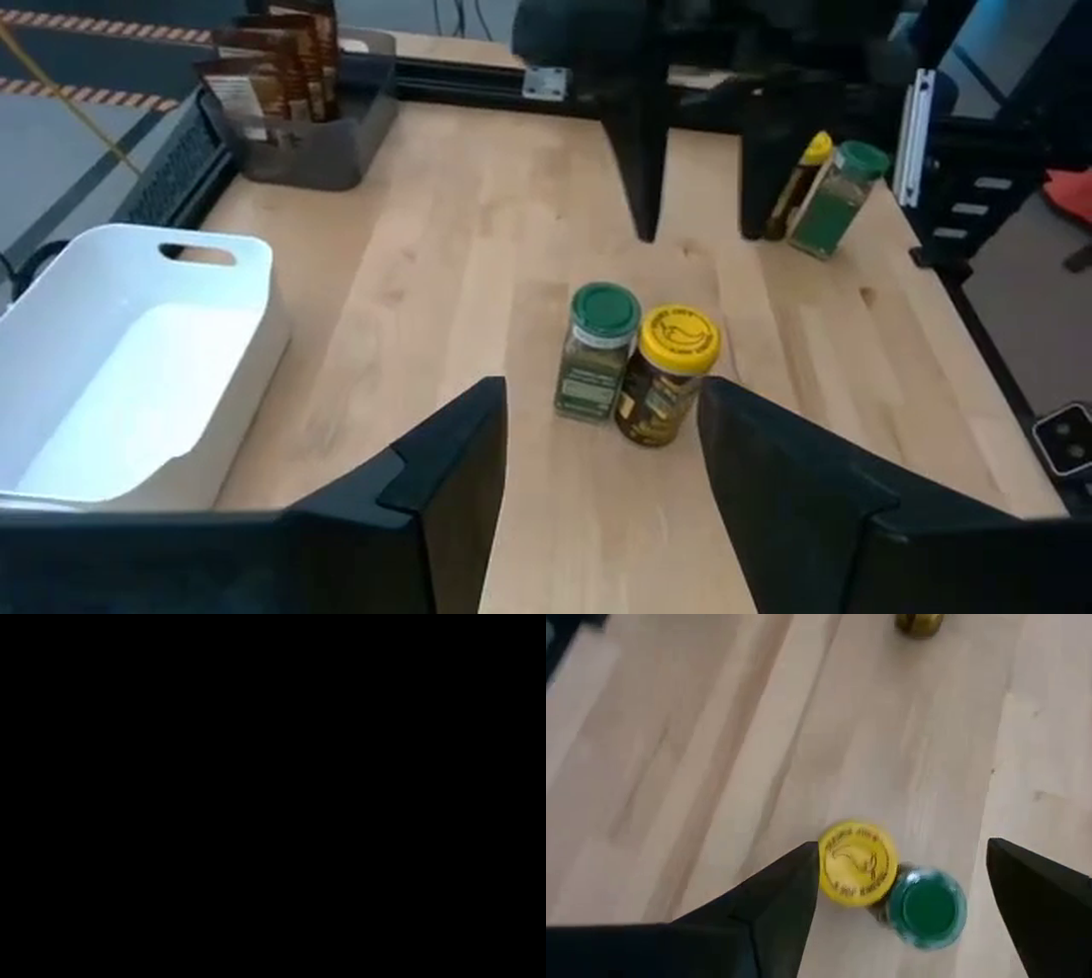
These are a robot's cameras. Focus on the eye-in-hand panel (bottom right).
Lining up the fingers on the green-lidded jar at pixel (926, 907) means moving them 0.02 metres to the right and 0.07 metres down.
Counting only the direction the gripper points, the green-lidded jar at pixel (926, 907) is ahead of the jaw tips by 0.05 metres.
